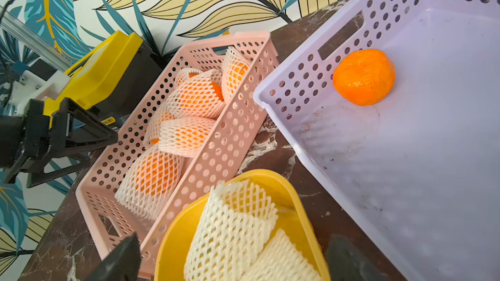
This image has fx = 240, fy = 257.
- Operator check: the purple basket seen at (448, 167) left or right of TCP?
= right
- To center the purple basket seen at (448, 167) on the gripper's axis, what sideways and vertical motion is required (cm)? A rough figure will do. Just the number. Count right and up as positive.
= (19, -4)
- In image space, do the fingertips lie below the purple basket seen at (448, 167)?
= yes
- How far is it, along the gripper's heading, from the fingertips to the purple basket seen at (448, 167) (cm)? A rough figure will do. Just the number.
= 10
